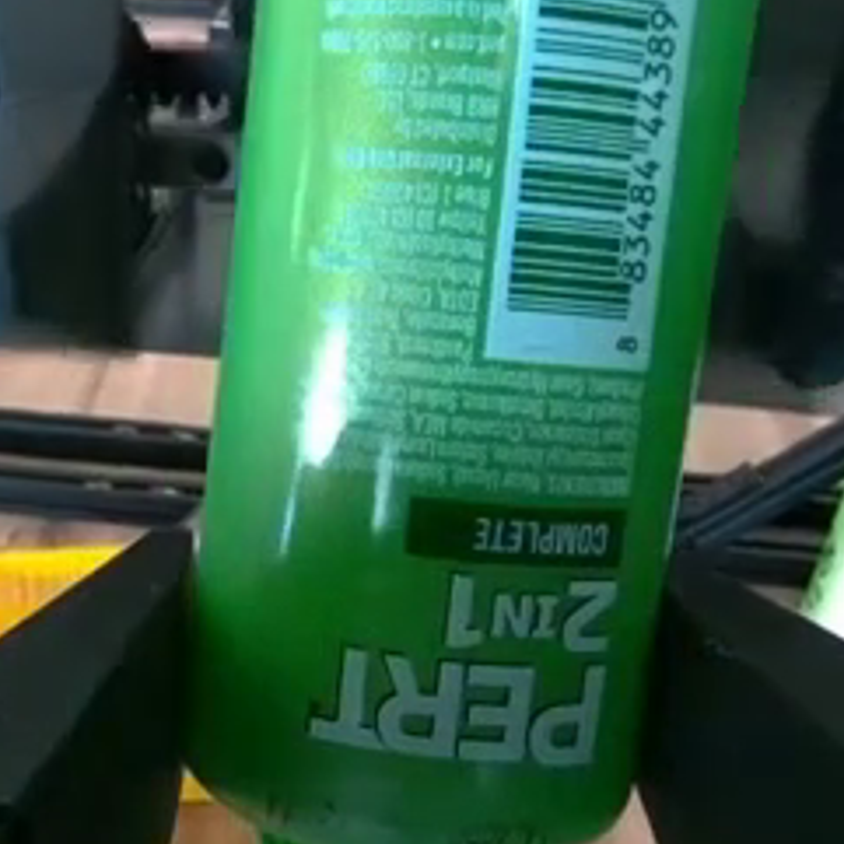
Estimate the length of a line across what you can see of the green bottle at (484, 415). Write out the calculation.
True size ≈ 3.6 cm
Edge pixels: (220, 388), (683, 436)
Size in pixels = √((683 − 220)² + (436 − 388)²) = 465 px
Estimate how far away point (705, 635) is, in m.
0.083
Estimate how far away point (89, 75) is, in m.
0.164
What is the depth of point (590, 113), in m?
0.078
